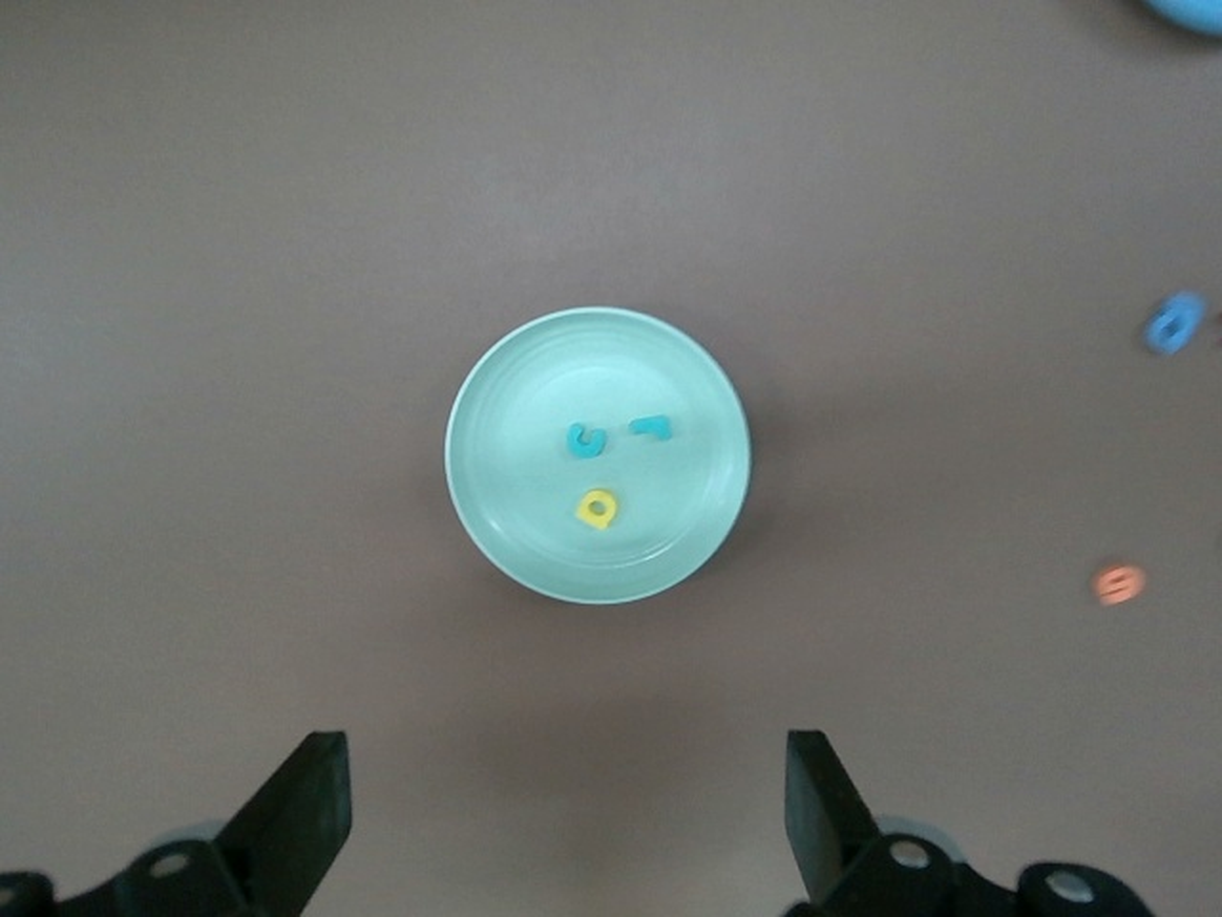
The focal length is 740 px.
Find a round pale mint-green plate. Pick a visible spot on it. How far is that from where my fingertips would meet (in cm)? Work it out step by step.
Where the fingertips would meet: pixel (570, 746), depth: about 16.4 cm
Round pale mint-green plate: pixel (600, 367), depth: about 48.9 cm
Forward = object depth - fingertip depth = 48.9 - 16.4 = 32.5 cm
Right of the fingertips: about -0.1 cm
Down from the fingertips: about -12.8 cm
Distance = sqrt(forward^2 + right^2 + down^2) = sqrt(32.5^2 + (-0.1)^2 + (-12.8)^2) = 34.9 cm
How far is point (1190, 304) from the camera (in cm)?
47.5
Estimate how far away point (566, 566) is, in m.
0.512
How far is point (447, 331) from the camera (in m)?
0.490
